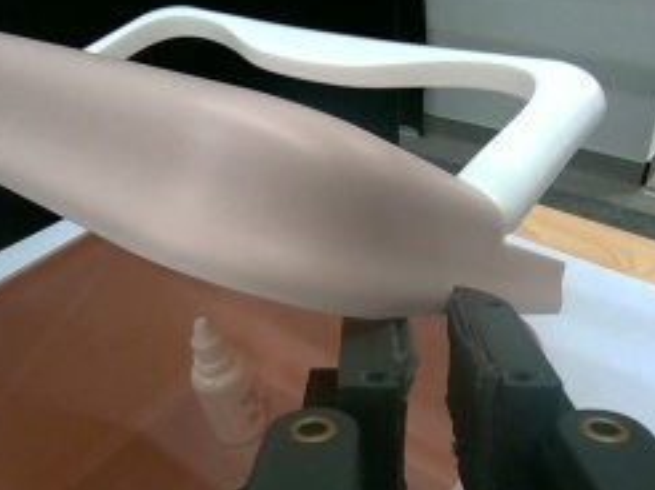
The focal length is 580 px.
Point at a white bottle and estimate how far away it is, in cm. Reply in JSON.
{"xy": [224, 387], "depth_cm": 29.7}
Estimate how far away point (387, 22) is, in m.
1.490
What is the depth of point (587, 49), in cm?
155.8
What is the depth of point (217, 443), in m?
0.330
